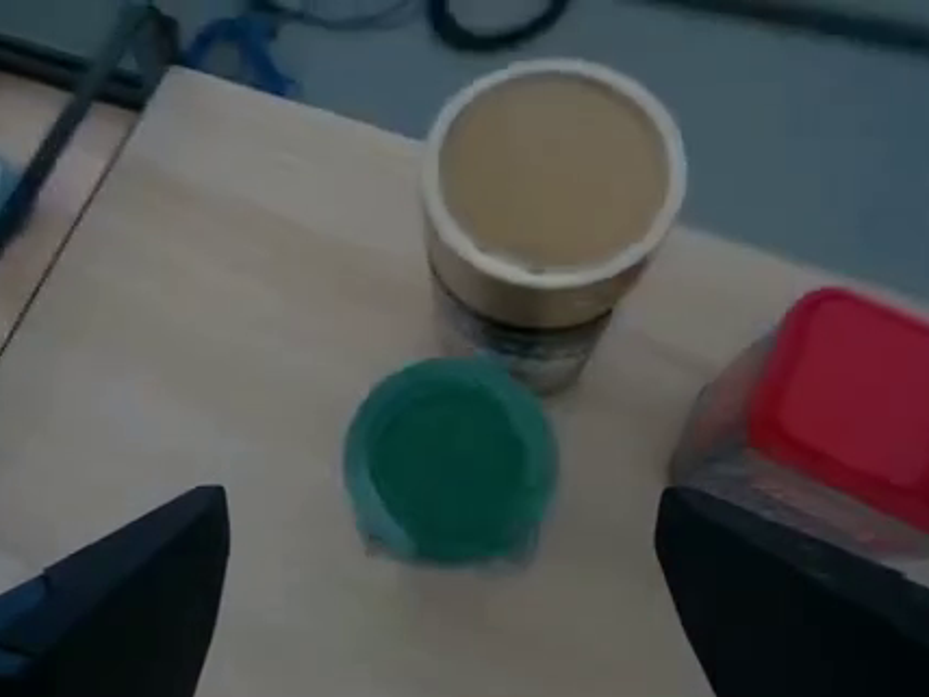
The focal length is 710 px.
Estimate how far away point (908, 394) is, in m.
0.162
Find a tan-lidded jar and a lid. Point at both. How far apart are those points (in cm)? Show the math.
Tan-lidded jar: pixel (554, 172), depth: about 15.8 cm
Lid: pixel (448, 444), depth: about 14.7 cm
Gap across the image: about 6.5 cm
Depth gap = 15.8 - 14.7 = 1.1 cm
Straight-line distance = sqrt(gap across the image^2 + depth gap^2) = sqrt(6.5^2 + 1.1^2) = 6.6 cm
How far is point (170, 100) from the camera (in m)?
0.312
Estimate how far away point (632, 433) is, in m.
0.248
